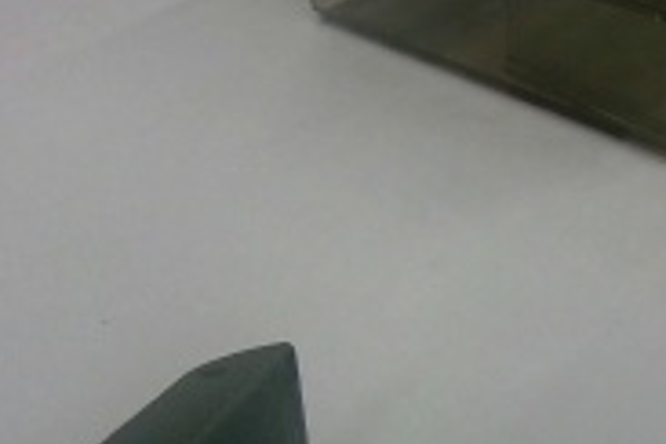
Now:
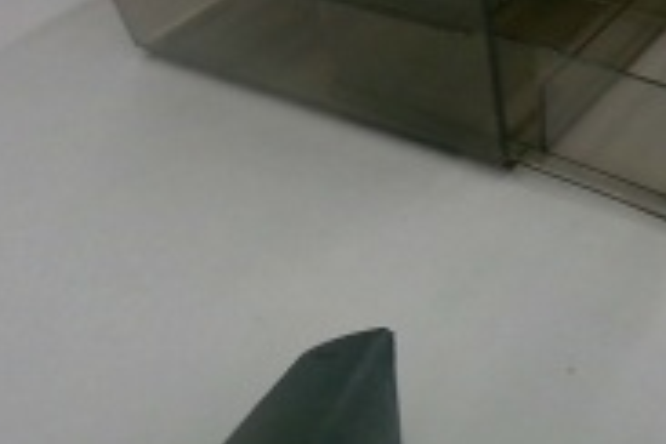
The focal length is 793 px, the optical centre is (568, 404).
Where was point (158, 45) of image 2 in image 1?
[335, 10]
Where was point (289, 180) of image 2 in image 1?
[458, 144]
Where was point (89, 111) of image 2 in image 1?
[265, 65]
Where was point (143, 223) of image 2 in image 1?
[319, 169]
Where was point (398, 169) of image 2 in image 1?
[562, 145]
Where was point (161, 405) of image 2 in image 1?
[341, 333]
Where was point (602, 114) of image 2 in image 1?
out of view
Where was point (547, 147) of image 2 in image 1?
out of view
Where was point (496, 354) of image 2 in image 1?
[664, 322]
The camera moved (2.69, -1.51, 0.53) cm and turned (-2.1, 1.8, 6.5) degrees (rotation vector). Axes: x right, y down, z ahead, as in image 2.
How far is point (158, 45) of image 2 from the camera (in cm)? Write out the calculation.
Match in image 1: (335, 10)
Lens distortion: small
Without the rotation = (335, 10) rotated by (2.1, -1.8, -6.5) degrees = (257, 0)
Shift in x = 257 − 158 = 99 px
Pixels from centre = 257 − 568 = -311 px
Depth = (focal length × move right − pixels from centre × move ahead) / shift = (793 × 2.69 − (-311) × 0.53) / 99 = (2133.17 − (-164.83)) / 99 = 2298 / 99 = 23.2 cm
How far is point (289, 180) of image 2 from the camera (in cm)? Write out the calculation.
Match in image 1: (458, 144)
Lens distortion: small
Without the rotation = (458, 144) rotated by (2.1, -1.8, -6.5) degrees = (400, 126)
Shift in x = 400 − 289 = 111 px
Pixels from centre = 400 − 568 = -168 px
Depth = (focal length × move right − pixels from centre × move ahead) / shift = (793 × 2.69 − (-168) × 0.53) / 111 = (2133.17 − (-89.04)) / 111 = 2222.21 / 111 = 20.0 cm
